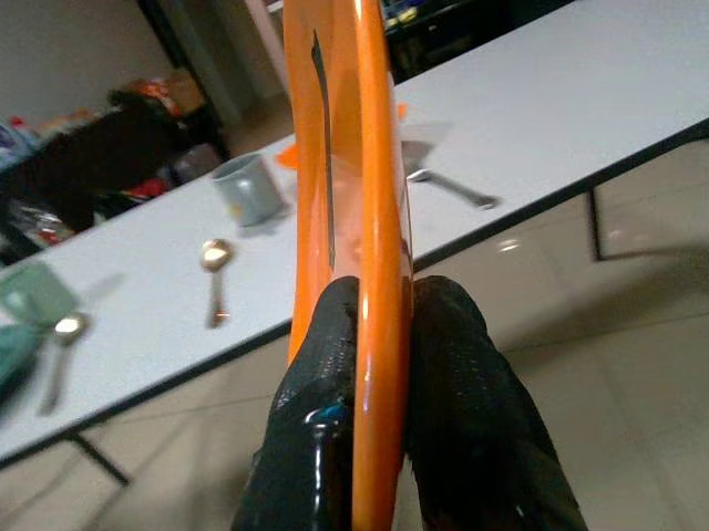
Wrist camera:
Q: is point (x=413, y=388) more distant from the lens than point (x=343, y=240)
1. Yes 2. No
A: 2.
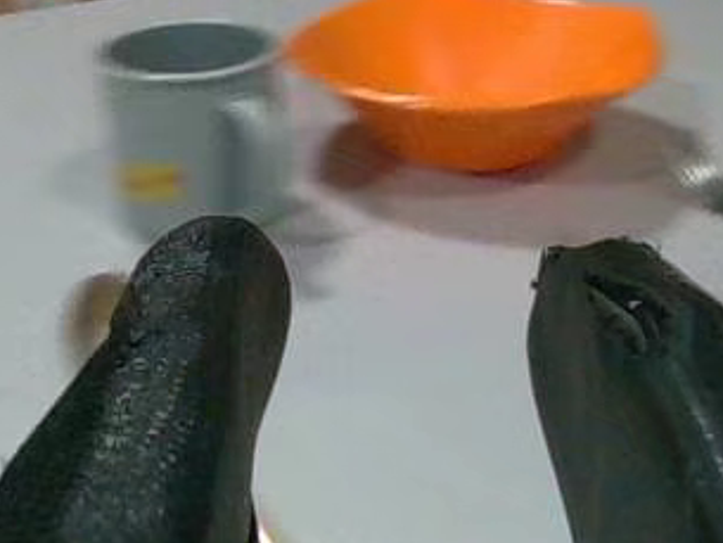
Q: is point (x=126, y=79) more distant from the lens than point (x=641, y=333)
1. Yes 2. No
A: 1.
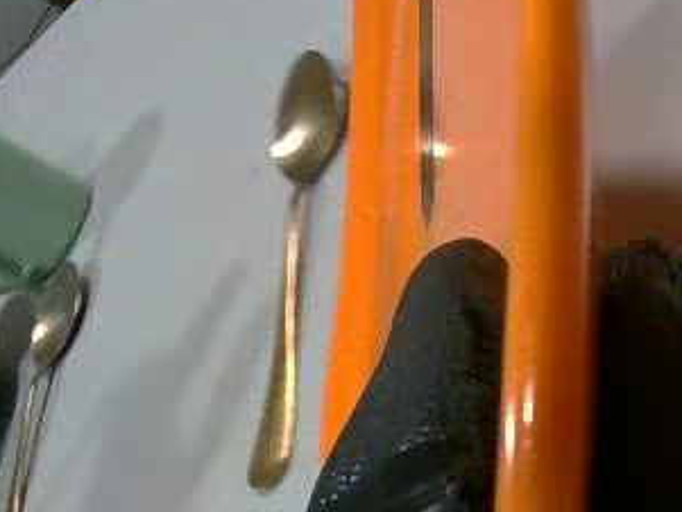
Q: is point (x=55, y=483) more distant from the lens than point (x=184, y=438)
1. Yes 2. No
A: 1.
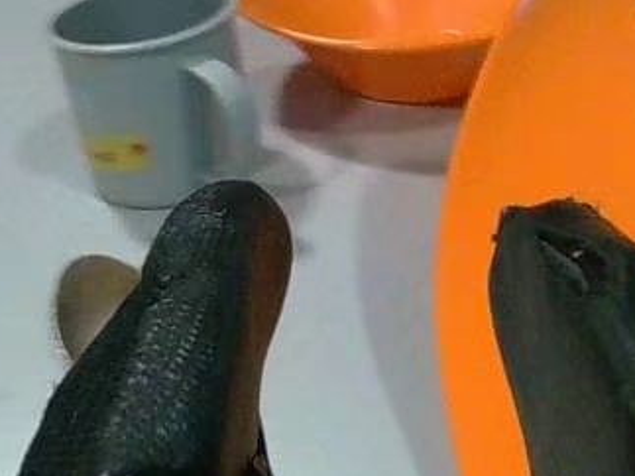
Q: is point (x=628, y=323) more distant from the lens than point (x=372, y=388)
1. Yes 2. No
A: 2.
